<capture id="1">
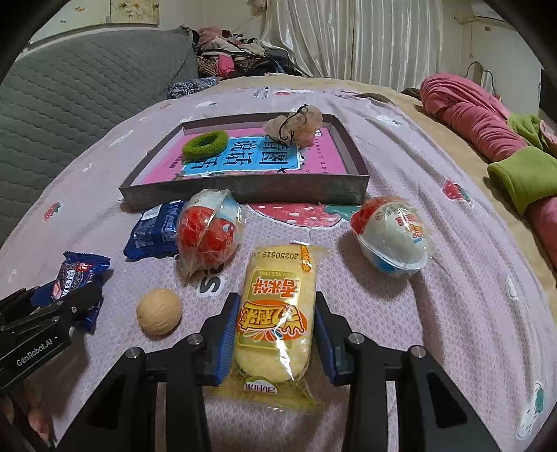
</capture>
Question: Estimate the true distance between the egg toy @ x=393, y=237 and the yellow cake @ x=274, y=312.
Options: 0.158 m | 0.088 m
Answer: 0.088 m

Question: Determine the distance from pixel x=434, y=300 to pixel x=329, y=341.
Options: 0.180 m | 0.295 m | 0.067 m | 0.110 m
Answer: 0.110 m

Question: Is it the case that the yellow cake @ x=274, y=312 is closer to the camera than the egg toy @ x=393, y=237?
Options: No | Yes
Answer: Yes

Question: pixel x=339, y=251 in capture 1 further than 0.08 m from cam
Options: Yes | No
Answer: Yes

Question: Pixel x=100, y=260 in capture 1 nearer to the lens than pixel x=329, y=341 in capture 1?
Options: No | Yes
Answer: No

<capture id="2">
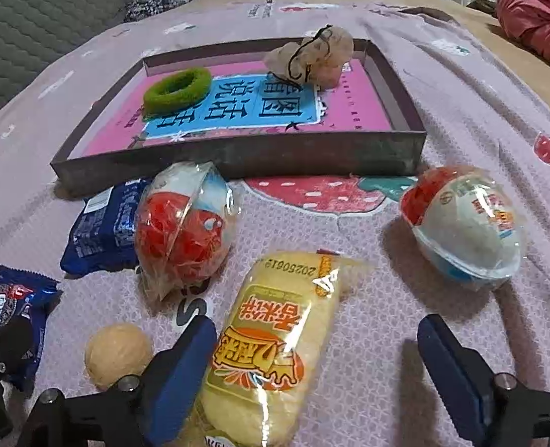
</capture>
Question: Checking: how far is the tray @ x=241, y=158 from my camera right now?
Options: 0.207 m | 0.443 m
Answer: 0.207 m

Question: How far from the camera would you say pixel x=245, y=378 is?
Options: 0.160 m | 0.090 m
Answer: 0.090 m

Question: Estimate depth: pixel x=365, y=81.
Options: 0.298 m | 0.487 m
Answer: 0.298 m

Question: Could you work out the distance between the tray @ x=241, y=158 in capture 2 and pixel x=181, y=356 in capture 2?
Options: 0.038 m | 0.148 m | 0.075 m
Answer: 0.148 m

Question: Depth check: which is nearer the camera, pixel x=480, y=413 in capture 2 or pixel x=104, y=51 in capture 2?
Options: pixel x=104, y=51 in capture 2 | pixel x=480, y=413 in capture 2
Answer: pixel x=480, y=413 in capture 2

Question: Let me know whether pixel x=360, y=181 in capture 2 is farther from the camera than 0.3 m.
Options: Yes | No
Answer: No

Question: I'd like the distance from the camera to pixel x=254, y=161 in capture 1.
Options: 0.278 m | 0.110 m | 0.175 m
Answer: 0.278 m

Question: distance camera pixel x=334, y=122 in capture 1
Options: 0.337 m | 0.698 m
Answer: 0.337 m

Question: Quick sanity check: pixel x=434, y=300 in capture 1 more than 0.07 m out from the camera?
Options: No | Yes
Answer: Yes

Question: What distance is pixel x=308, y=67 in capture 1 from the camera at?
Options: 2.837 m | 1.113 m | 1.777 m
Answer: 1.777 m

